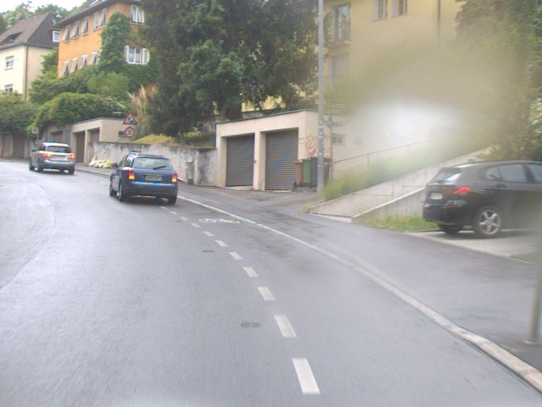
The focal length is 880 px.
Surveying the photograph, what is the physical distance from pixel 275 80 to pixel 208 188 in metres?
9.55

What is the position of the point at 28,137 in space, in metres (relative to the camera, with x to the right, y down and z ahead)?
(-20.67, -5.41, 76.42)

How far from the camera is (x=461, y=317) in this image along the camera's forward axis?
8725 mm

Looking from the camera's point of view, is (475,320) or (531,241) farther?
(531,241)

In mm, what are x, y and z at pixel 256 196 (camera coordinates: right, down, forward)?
(-505, -230, 31406)

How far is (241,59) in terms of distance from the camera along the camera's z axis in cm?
4221

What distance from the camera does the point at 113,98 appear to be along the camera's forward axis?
68080 mm

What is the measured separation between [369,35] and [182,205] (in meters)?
25.2

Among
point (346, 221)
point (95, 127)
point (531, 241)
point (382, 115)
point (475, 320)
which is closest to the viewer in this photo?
point (475, 320)

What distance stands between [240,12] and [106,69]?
29449 mm

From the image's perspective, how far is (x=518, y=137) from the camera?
21.2 meters

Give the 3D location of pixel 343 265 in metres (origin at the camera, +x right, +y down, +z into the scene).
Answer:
(1.09, 0.88, 13.28)

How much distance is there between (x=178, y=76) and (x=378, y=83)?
11438 millimetres

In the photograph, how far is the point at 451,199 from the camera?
16958 millimetres

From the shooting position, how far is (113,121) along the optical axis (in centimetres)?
6151

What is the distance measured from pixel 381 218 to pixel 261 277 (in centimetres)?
1065

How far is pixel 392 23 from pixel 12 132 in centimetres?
4253

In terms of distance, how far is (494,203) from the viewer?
1712 cm

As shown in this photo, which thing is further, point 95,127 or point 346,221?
point 95,127

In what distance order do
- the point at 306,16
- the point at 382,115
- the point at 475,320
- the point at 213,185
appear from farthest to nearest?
the point at 306,16, the point at 382,115, the point at 213,185, the point at 475,320

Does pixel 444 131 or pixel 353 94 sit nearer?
pixel 444 131

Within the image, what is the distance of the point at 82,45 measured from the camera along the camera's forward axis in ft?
264

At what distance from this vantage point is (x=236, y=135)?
3836cm
